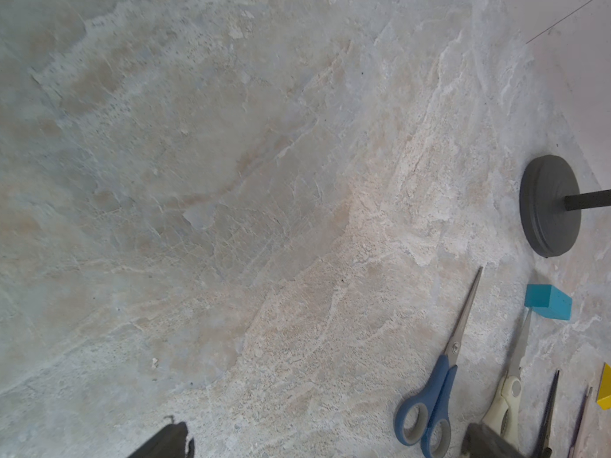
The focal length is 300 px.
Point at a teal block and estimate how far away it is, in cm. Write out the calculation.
Location: (548, 300)
Edges: (525, 297), (571, 305)
Size in pixels = √((571 - 525)² + (305 - 297)²) = 47 px
Actual size ≈ 5.3 cm
Distance = focal length · actual size / size in pixels = 300 · 5.3 / 47 = 33.8 cm
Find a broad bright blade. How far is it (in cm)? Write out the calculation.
Location: (524, 326)
Edges: (512, 375), (529, 308)
Size in pixels = √((529 - 512)² + (375 - 308)²) = 69 px
Actual size ≈ 7.2 cm
Distance = focal length · actual size / size in pixels = 300 · 7.2 / 69 = 31.3 cm
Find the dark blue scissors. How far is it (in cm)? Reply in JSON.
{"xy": [430, 400], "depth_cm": 24.8}
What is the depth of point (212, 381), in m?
0.173
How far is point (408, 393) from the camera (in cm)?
24.7
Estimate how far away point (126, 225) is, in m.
0.154
